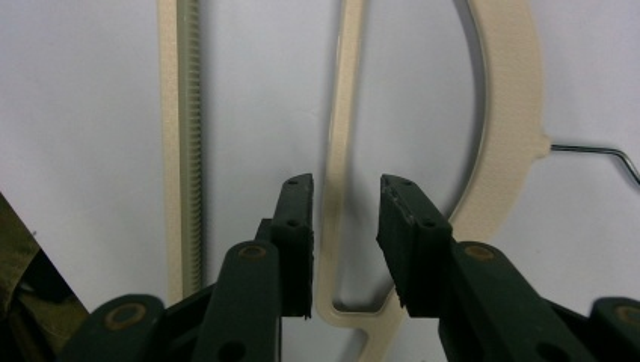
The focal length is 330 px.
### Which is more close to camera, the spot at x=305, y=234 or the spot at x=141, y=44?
The nearer one is the spot at x=305, y=234.

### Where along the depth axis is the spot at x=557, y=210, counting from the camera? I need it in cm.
The spot at x=557, y=210 sits about 12.2 cm away.

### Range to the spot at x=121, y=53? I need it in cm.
Maybe 11.1 cm.

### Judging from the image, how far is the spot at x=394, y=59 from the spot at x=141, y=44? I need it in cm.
My estimate is 8.6 cm.

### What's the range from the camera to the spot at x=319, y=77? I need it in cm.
I'd estimate 11.2 cm.

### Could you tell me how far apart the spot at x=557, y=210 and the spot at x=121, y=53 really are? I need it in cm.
approx 16.6 cm

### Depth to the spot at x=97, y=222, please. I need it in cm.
Roughly 12.6 cm.

